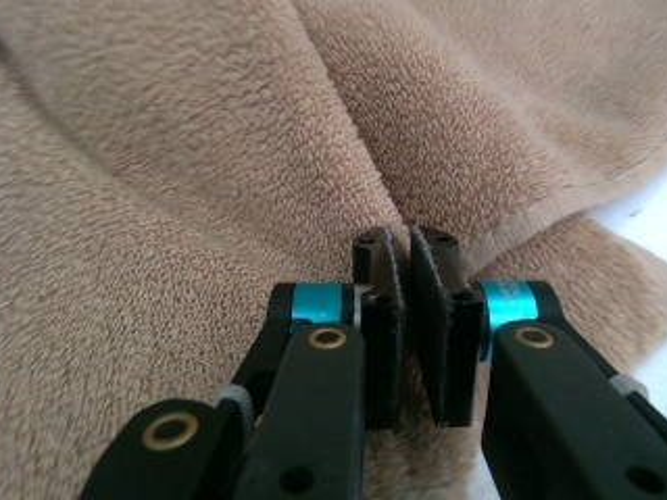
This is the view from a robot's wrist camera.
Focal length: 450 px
Query: Say the depth of pixel (x=480, y=78). Measure in inches. A rough figure will do.
Result: 5in
Query: Pixel (x=374, y=315) — depth (inches)? A rough figure will do.
Result: 3in
Query: Depth ordering question: pixel (x=665, y=76) in front of pixel (x=307, y=123) relative to the camera? Reply YES or NO.
Result: NO
Query: How far do you reckon pixel (x=159, y=117) is from pixel (x=565, y=369) (inches)? A rough figure will do.
Result: 5in
Query: ok so pixel (x=565, y=369) and pixel (x=159, y=117), which one is further away from the camera in this shot
Result: Pixel (x=159, y=117)
Query: What's the distance to pixel (x=634, y=209) from the camera position (inches)? A rough figure will do.
Result: 5in
Query: Between pixel (x=374, y=315) and pixel (x=634, y=209), what's the distance (inches)? A rough figure will do.
Result: 4in
